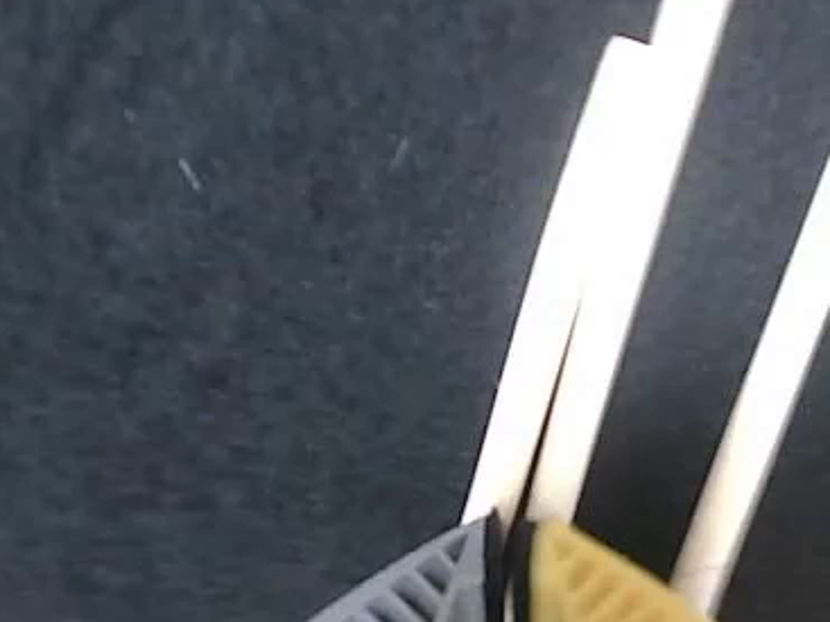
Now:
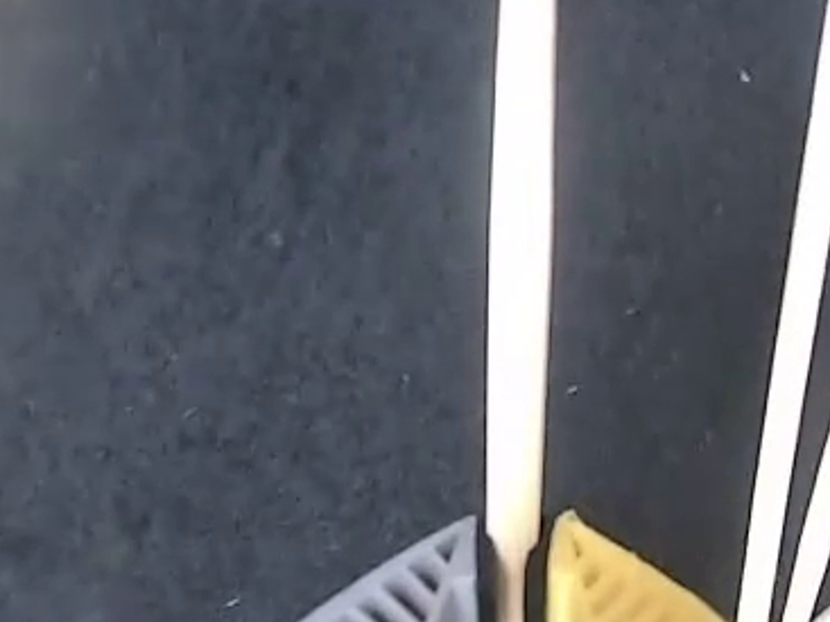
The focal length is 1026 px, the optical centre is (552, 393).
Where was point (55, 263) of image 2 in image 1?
out of view
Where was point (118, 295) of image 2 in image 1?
out of view
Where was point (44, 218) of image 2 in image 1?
out of view
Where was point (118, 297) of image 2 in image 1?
out of view
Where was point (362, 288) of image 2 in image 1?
out of view
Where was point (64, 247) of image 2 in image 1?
out of view
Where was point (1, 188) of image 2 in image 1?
out of view
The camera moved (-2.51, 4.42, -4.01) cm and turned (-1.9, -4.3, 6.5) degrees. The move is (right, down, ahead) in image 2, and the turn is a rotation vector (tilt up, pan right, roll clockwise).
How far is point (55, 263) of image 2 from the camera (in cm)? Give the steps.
Same point in image 1: out of view, so can't triangulate
Depth ≈ 16.7 cm
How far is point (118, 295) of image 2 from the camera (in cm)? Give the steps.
Same point in image 1: out of view, so can't triangulate
Depth ≈ 16.9 cm
